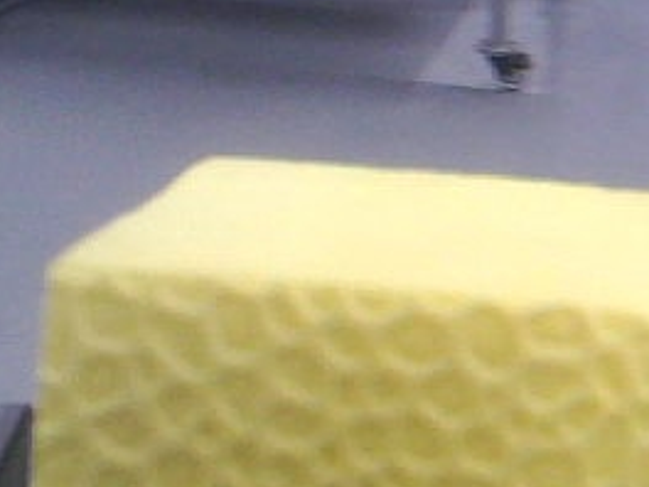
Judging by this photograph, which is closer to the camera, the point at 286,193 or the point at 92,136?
the point at 286,193

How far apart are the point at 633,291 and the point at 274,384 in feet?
0.075

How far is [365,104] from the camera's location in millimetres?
2555

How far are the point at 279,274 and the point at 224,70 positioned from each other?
270.3 centimetres

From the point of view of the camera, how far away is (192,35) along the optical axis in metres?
2.920

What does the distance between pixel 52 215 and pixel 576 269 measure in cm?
221.0

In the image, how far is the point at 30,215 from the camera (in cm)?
223.6

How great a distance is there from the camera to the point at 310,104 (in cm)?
256.9

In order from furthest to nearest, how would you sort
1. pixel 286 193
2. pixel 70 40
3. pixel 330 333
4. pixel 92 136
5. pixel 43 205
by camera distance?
1. pixel 70 40
2. pixel 92 136
3. pixel 43 205
4. pixel 286 193
5. pixel 330 333

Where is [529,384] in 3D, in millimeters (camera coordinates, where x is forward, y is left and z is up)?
(73, -12, -9)

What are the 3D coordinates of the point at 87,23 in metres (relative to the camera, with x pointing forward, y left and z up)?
(3.031, 0.579, 0.543)

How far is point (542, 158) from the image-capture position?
230.3cm

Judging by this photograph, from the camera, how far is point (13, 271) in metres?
2.080

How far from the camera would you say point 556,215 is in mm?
94

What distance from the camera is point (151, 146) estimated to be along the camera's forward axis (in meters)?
2.445

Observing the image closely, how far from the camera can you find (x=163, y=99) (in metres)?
2.620

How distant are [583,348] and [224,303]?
0.072 feet

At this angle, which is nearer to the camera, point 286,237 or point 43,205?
point 286,237

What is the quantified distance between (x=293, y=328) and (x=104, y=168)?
2342mm

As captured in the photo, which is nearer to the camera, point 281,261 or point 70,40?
point 281,261

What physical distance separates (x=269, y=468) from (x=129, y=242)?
1.7 centimetres

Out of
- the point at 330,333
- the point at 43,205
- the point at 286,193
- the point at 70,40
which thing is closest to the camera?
the point at 330,333

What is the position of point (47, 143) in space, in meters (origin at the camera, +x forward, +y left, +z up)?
(2.469, 0.543, 0.200)
